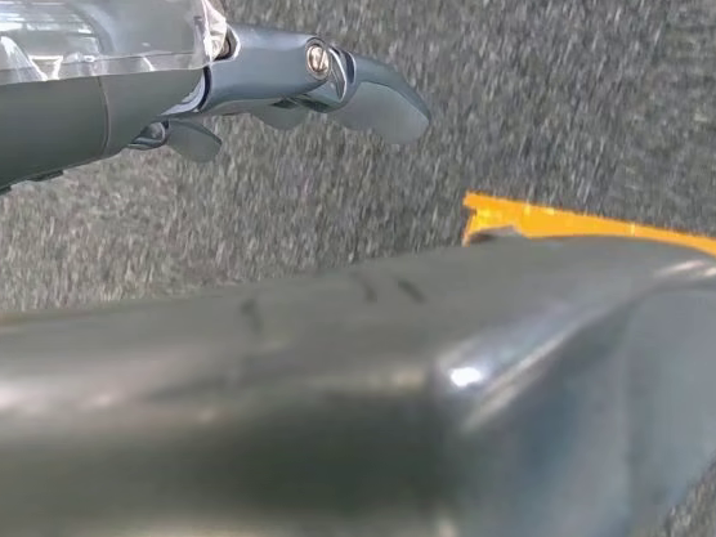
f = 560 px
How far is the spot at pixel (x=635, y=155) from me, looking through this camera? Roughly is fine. 51 centimeters or so.
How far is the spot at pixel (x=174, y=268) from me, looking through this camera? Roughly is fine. 61 centimeters or so.
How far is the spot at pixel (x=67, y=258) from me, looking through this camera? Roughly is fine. 63 centimeters or so.
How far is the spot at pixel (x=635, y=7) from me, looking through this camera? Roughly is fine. 50 centimeters or so.
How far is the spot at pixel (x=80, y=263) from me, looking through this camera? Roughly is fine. 63 centimeters or so.
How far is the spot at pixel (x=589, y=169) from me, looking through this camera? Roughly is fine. 51 centimeters or so.
